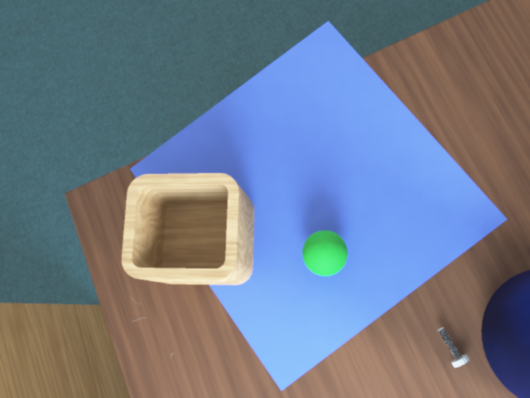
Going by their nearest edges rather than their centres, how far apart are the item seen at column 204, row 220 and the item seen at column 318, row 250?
About 4.7 centimeters
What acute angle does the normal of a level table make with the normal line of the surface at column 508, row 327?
About 88°
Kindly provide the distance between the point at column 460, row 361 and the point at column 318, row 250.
About 14.7 centimeters
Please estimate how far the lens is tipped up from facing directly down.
About 15°
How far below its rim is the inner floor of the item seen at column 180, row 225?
About 7.1 centimeters
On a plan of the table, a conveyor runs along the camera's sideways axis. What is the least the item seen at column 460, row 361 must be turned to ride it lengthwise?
About 61°
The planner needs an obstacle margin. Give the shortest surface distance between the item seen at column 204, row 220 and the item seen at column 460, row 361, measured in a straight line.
About 16.9 centimeters
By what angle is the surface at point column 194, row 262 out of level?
About 0°
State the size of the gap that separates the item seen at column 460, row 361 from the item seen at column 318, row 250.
About 9.5 centimeters
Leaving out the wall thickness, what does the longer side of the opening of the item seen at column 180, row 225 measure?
About 7.7 centimeters
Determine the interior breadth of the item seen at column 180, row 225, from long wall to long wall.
About 6.8 centimeters
